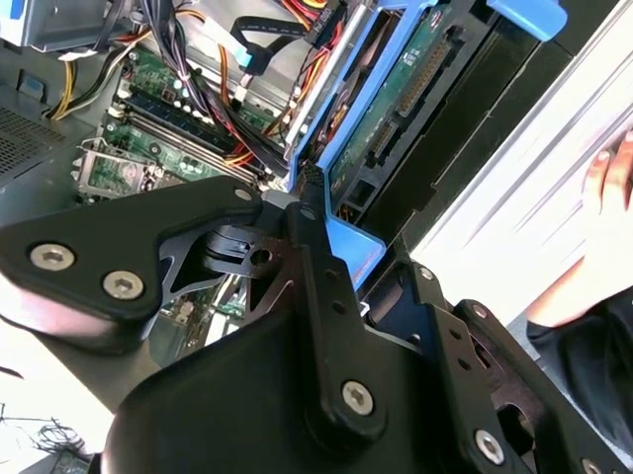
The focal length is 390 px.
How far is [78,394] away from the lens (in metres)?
0.06

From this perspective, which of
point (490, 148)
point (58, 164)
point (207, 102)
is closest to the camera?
point (490, 148)

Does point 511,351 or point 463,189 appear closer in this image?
point 511,351

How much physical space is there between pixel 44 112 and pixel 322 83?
28.8cm

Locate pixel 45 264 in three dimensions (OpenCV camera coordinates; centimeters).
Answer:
(-4.3, 0.5, 6.2)

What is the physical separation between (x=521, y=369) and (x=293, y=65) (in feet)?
1.08

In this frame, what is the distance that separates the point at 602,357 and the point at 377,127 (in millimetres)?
586

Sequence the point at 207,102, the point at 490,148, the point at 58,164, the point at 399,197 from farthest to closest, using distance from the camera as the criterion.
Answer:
the point at 58,164 > the point at 207,102 > the point at 490,148 > the point at 399,197

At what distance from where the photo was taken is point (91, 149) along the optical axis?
14.33 inches

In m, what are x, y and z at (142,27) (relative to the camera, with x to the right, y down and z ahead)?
(-0.137, -0.167, 0.310)

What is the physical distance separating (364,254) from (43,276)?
3.56 inches

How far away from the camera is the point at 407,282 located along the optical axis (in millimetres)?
118

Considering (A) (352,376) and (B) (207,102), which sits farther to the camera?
(B) (207,102)

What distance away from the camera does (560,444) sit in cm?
7.8

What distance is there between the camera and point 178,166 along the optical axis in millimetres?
392

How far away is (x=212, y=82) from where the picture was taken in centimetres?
35.9

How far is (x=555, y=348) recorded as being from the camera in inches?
22.21

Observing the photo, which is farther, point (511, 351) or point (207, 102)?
point (207, 102)

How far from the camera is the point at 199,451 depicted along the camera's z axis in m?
0.05

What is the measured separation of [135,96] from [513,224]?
0.41 metres

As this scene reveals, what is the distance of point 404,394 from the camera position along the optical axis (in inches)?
3.00

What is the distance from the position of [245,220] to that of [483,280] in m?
0.45

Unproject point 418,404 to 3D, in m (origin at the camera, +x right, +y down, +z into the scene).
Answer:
(0.020, 0.033, 0.076)
